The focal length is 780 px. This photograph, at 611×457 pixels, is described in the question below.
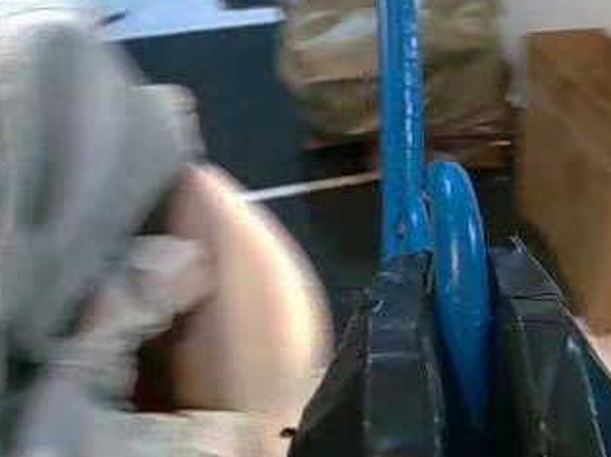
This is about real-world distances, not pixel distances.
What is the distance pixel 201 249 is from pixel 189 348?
0.128 feet

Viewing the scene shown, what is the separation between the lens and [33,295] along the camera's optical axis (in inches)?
9.55

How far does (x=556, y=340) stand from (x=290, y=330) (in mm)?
198

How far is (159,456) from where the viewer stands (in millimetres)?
258

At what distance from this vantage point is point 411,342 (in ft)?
0.254

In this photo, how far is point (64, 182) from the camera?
0.252m

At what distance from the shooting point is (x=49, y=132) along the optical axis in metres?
0.246

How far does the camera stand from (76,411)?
0.246 m

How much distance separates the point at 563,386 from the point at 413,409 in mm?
15

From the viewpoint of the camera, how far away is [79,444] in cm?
24.1

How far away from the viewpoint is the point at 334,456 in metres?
0.070

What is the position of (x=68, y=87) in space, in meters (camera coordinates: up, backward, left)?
(0.045, -0.253, 0.075)

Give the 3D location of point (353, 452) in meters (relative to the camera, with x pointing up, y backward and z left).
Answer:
(-0.019, -0.068, -0.004)

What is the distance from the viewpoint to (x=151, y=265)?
296mm

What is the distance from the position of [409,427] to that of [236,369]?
0.233 metres

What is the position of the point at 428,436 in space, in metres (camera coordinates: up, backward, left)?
(-0.018, -0.068, -0.011)

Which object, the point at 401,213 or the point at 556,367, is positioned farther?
the point at 401,213

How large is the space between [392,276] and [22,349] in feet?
0.589

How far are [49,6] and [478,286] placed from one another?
0.217m
